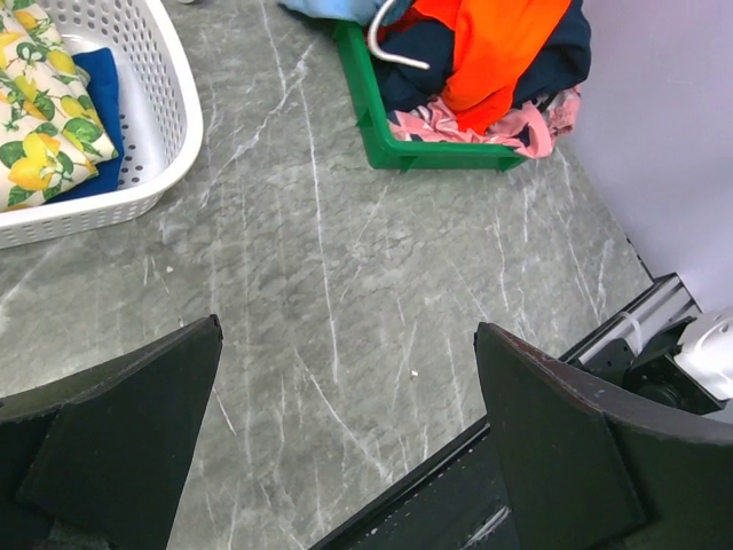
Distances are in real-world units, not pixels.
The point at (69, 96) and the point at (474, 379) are 431 millimeters apart.
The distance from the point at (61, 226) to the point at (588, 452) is 361 millimeters.
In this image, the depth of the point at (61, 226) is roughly 320 millimeters.
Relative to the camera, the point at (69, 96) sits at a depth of 320 millimeters.
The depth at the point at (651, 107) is 611 millimeters.
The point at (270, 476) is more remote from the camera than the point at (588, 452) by 284 millimeters.
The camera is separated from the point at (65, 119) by 314 millimeters.
